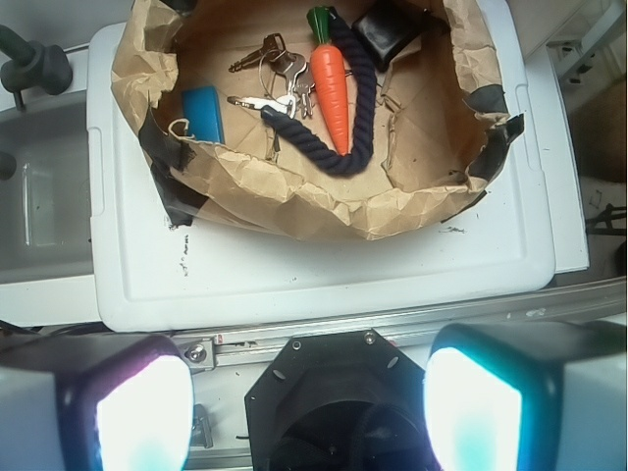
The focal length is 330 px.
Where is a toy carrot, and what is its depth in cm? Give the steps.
Location: (333, 85)
Opposite edges: (314, 83), (345, 79)
Apparent size = sqrt((345 - 314)^2 + (83 - 79)^2) = 31 px
Physical size ≈ 2.6 cm
Distance = focal length * physical size / apparent size = 330 * 2.6 / 31 = 27.7 cm
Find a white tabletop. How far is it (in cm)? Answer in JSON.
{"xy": [324, 270], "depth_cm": 28.6}
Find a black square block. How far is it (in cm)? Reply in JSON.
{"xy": [389, 33], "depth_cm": 26.7}
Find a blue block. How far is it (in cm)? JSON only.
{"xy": [204, 115], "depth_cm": 27.8}
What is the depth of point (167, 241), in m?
0.29
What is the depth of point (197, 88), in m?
0.28
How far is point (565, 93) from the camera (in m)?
0.29
